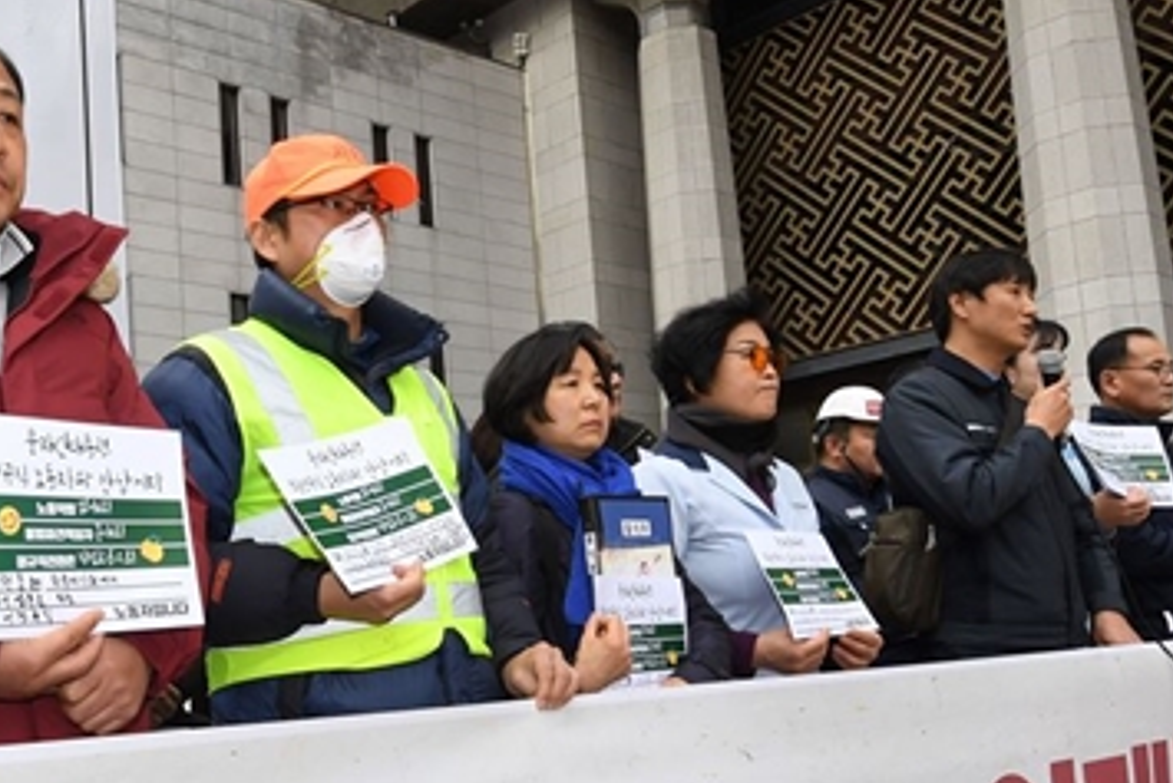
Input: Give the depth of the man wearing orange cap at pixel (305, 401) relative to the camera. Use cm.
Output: I'd say 213.2 cm.
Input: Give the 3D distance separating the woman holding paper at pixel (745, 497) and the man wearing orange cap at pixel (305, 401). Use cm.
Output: That's roughly 101.1 cm.
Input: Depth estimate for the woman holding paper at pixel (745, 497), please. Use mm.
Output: 2765 mm, roughly.
